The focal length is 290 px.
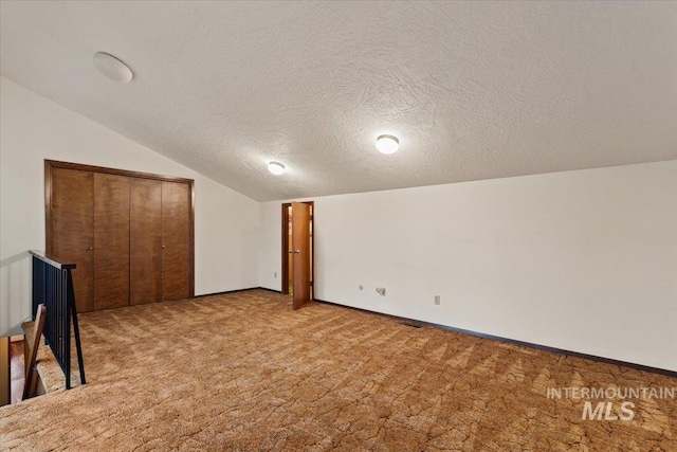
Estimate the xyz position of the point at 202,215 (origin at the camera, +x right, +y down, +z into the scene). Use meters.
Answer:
(-2.60, -0.20, 5.55)

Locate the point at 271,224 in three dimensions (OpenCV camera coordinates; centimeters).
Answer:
(-143, -2, 619)

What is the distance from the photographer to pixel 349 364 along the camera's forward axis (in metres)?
2.71

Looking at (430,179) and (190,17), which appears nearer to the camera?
(190,17)

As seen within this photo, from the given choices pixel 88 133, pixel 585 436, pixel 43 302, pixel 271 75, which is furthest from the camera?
pixel 88 133

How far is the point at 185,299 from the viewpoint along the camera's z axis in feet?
17.4

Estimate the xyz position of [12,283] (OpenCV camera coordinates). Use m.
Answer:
(-4.15, 0.73, 3.70)

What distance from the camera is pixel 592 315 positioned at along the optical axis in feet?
9.37

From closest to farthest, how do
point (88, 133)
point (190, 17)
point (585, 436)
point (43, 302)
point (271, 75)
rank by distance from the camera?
point (585, 436), point (190, 17), point (271, 75), point (43, 302), point (88, 133)

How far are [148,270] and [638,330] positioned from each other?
6409mm

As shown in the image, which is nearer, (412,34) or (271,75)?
(412,34)

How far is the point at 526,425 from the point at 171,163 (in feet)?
19.1

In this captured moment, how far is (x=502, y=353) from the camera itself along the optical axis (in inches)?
118

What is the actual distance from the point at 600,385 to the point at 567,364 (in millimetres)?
378

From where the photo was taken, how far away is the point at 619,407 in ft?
6.86

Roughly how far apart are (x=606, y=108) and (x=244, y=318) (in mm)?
4484

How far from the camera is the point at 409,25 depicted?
1.80 metres

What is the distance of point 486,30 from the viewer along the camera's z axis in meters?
1.73

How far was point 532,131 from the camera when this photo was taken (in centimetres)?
252

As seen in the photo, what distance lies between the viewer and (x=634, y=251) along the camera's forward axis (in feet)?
8.86

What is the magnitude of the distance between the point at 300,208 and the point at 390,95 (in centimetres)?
284

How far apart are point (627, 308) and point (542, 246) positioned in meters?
0.86

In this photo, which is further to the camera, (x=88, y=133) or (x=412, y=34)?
(x=88, y=133)
